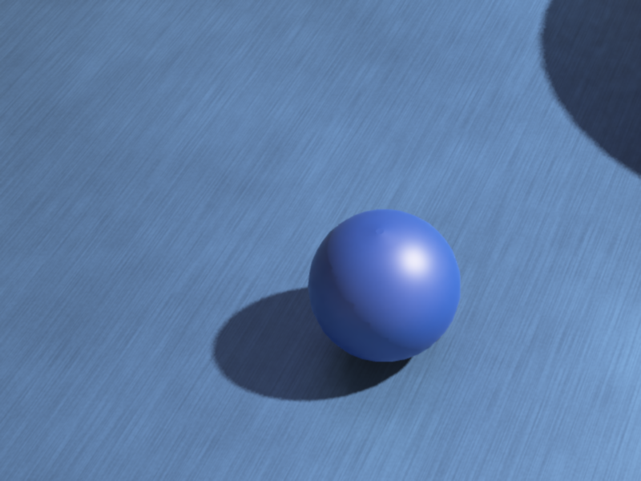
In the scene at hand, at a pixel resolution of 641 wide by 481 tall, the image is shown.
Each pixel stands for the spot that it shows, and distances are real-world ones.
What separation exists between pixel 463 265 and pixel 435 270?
1.83 inches

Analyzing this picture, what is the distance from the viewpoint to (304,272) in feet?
1.197

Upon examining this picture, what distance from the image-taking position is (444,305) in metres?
0.319

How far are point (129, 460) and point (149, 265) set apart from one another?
0.069 m

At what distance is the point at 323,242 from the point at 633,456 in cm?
9.4

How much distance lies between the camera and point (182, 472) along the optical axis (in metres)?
0.320

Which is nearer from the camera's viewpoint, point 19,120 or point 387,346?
point 387,346

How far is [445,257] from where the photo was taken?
1.051 feet

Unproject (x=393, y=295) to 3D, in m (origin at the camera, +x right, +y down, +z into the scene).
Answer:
(0.018, 0.014, 0.312)

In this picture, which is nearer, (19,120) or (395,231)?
(395,231)

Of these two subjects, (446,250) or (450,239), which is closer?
(446,250)

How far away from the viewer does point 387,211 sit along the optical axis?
1.071 feet

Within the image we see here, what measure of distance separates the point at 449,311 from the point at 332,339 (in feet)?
0.102

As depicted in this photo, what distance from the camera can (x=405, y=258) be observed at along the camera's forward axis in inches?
12.33

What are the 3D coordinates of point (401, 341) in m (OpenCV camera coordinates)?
(0.020, 0.025, 0.317)

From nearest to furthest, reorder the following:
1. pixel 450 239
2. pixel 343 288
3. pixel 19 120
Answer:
1. pixel 343 288
2. pixel 450 239
3. pixel 19 120

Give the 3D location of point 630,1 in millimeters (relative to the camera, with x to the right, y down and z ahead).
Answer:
(108, -84, 443)

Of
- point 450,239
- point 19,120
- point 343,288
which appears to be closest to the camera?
point 343,288

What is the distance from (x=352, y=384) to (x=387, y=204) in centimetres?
6.9

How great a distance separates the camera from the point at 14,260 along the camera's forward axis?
0.379 metres

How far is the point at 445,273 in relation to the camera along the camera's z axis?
0.319 metres

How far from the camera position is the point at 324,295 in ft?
1.048

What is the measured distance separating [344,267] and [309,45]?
0.147 m
